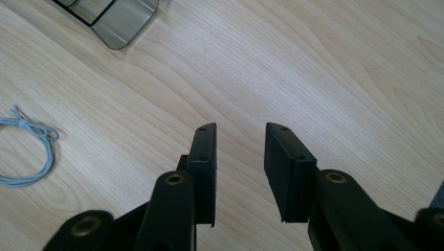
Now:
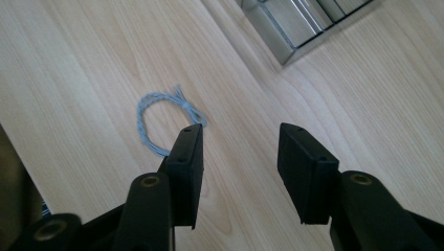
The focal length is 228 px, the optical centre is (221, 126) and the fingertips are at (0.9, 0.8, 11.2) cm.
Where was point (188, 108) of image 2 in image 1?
[26, 125]
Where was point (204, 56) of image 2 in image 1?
[37, 68]
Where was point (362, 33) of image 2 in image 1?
out of view
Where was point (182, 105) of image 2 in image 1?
[19, 124]
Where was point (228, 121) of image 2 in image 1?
[81, 124]
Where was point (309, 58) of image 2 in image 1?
[146, 34]
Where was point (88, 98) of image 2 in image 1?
out of view
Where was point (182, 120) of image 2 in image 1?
[31, 140]
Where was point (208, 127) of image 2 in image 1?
[62, 137]
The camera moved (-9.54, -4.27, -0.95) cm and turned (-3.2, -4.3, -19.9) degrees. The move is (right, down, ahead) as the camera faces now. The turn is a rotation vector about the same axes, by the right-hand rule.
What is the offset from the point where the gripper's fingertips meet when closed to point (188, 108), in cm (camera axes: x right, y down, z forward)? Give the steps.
Same point in image 1: (26, 125)
Lens distortion: small
With the camera's turn undone = (26, 125) rotated by (3.2, 4.3, 19.9) degrees = (65, 53)
Disparity in x = 65 − 188 = -123 px
Pixels from centre = 65 − 221 = -156 px
Depth = (focal length × move right − pixels from centre × move ahead) ÷ disparity = (228 × (-9.54) − (-156) × (-0.95)) ÷ (-123) = (-2175.12 − 148.2) ÷ (-123) = -2323.32 ÷ (-123) = 18.9 cm
Right of the camera = (x − centre x) × depth ÷ focal length = (188 − 221) × 18.9 ÷ 228 = -2.7 cm
Down from the camera = (y − centre y) × depth ÷ focal length = (108 − 126) × 18.9 ÷ 228 = -1.5 cm
From the fingertips = (right, down, depth) − fingertips = (-2.7, -1.5, 18.9) − (0.9, 0.8, 11.2) = (-3.6, -2.3, 7.7) cm
Is that point where the fingertips would close? no
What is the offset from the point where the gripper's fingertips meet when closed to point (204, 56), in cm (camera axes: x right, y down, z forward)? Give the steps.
Same point in image 1: (37, 68)
Lens distortion: small
With the camera's turn undone = (37, 68) rotated by (3.2, 4.3, 19.9) degrees = (91, 3)
Disparity in x = 91 − 204 = -113 px
Pixels from centre = 91 − 221 = -130 px
Depth = (focal length × move right − pixels from centre × move ahead) ÷ disparity = (228 × (-9.54) − (-130) × (-0.95)) ÷ (-113) = (-2175.12 − 123.5) ÷ (-113) = -2298.62 ÷ (-113) = 20.3 cm
Right of the camera = (x − centre x) × depth ÷ focal length = (204 − 221) × 20.3 ÷ 228 = -1.5 cm
Down from the camera = (y − centre y) × depth ÷ focal length = (56 − 126) × 20.3 ÷ 228 = -6.2 cm
From the fingertips = (right, down, depth) − fingertips = (-1.5, -6.2, 20.3) − (0.9, 0.8, 11.2) = (-2.4, -7.0, 9.1) cm
Is that point where the fingertips would close? no
